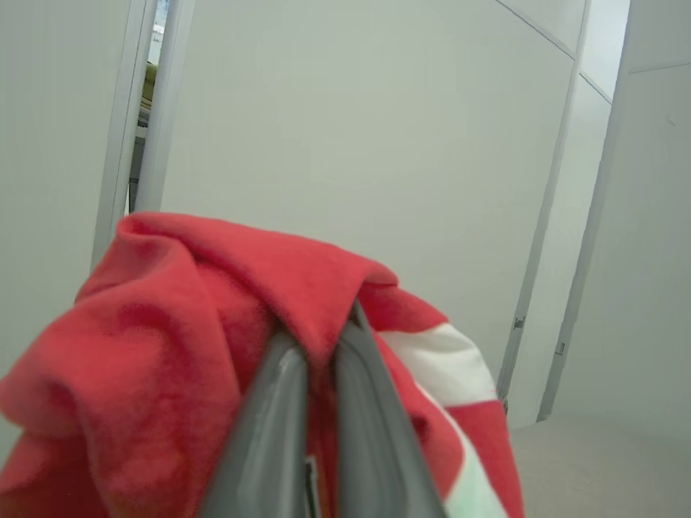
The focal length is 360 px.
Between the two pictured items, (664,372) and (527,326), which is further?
(527,326)

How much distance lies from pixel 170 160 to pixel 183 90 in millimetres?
105

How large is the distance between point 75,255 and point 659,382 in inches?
46.17

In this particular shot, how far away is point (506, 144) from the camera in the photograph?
97.4 centimetres

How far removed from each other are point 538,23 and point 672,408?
0.984 meters

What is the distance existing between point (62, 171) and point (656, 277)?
1.165 m

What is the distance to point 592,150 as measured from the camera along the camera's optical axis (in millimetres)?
1140

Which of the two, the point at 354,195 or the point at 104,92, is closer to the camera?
the point at 104,92

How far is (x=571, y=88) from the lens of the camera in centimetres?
106.2

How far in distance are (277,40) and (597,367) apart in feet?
3.409

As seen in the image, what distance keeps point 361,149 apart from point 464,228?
39.7 centimetres

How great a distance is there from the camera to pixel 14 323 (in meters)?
0.434

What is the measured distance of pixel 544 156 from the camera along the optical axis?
1.099 meters

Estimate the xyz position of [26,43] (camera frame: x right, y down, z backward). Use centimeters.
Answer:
(-39.1, -26.5, -38.7)

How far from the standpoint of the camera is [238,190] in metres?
0.578

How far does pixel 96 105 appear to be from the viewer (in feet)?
1.457

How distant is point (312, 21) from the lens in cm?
58.6

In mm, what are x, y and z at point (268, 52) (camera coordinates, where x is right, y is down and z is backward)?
(-125, -335, -557)

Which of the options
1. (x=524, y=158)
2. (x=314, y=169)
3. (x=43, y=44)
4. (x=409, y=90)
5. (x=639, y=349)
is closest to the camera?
(x=43, y=44)

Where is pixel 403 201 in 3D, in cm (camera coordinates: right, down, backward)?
(12.8, -13.1, -79.7)

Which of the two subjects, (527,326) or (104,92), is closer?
(104,92)

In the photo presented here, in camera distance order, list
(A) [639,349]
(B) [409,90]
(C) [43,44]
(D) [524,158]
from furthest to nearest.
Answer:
(D) [524,158] → (A) [639,349] → (B) [409,90] → (C) [43,44]

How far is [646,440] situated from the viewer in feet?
2.176
